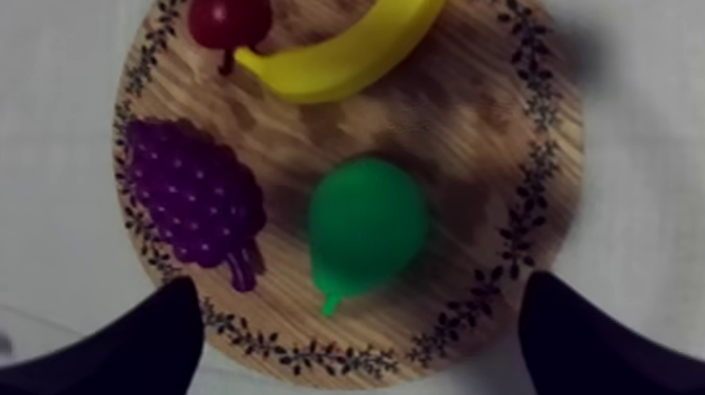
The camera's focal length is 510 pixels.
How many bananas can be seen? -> There is one banana.
Work out how far the grapes at (189, 196) is from the camera's viewpoint. Tell me briefly. -> 27.5 centimetres from the camera.
What is the distance between the grapes at (189, 196) and the pear at (368, 224), measured point to point? Tell me briefly. -> Straight line: 10.4 centimetres.
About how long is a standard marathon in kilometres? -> A standard marathon is about 42.2 kilometres long.
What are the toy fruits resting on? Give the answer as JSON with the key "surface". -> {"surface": "round wooden board with a dark leafy border"}
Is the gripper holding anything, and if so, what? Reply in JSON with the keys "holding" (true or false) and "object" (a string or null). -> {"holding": false, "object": null}
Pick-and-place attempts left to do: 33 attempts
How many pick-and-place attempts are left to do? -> There are 33 attempts left to do.
